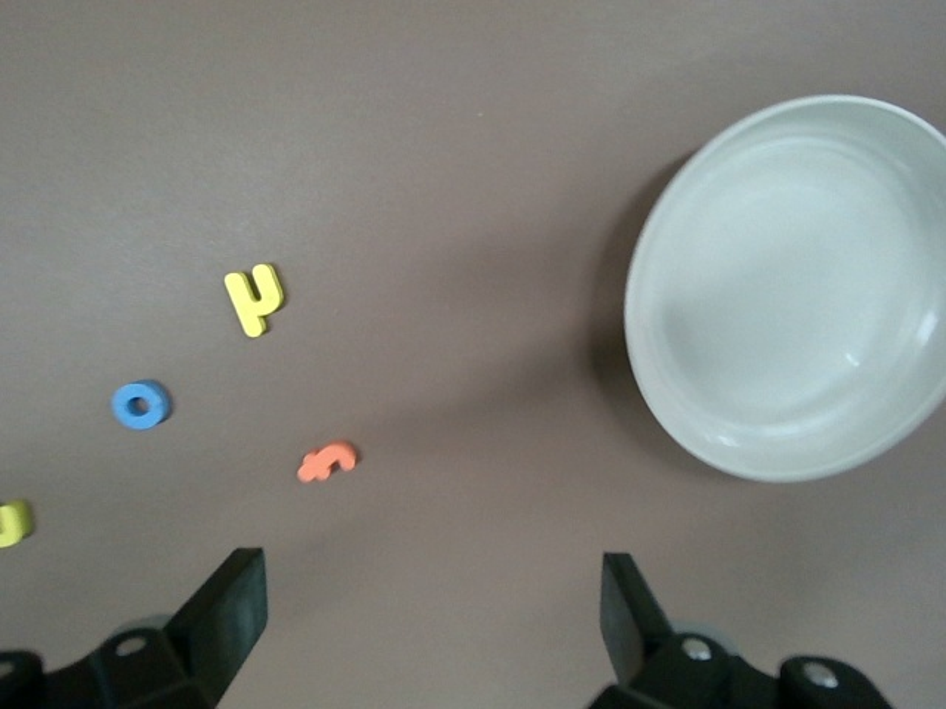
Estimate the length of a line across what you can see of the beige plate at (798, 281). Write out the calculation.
True size ≈ 19.9 cm
Edge pixels: (784, 102), (784, 482)
Apparent size = 482 − 102 = 380 px
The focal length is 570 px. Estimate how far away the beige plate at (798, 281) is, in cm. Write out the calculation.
Distance from the camera = focal length × true size / apparent size = 570 × 19.9 / 380 = 29.9 cm
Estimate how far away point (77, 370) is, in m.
0.294
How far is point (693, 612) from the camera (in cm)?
36.1
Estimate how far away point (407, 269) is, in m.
0.298
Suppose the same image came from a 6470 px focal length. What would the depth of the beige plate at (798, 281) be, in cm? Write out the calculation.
Distance from the camera = focal length × true size / apparent size = 6470 × 19.9 / 380 = 338.8 cm
